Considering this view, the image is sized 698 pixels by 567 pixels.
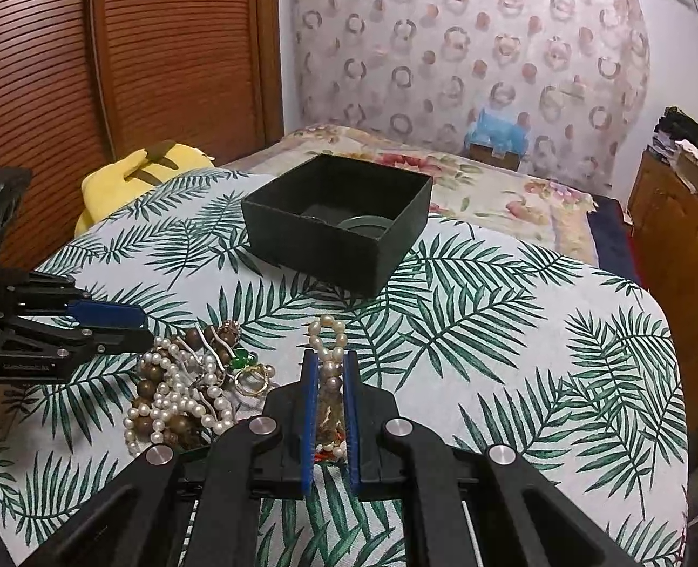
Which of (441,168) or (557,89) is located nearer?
(441,168)

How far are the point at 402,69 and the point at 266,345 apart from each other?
2.08 m

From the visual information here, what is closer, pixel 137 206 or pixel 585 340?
pixel 585 340

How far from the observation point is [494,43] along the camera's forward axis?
1.42 m

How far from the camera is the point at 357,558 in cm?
12.0

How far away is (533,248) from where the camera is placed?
30.3 centimetres

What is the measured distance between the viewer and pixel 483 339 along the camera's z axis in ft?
0.73

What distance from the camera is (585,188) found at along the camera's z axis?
5.295ft

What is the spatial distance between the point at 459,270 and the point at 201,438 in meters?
0.24

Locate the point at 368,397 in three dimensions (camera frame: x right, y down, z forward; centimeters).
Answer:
(0.6, 3.3, 9.4)

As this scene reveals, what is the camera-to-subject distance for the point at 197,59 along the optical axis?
34.15 inches

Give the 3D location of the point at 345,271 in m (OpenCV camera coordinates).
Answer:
(-0.002, -0.009, 0.248)

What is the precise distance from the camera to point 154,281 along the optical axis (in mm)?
270

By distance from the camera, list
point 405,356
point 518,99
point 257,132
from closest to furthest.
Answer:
1. point 405,356
2. point 257,132
3. point 518,99

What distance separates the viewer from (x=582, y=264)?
0.936ft

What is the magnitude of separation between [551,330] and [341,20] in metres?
2.23

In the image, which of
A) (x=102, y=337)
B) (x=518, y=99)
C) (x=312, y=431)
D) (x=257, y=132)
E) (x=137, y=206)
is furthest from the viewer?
(x=518, y=99)

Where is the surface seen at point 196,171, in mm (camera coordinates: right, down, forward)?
(-238, -177, 465)

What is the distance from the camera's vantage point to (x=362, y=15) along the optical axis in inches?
62.25

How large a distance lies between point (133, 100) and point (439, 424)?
106.6 cm

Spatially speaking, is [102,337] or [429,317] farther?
[429,317]

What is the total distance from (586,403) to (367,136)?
143.1 cm

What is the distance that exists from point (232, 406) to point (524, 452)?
0.17m
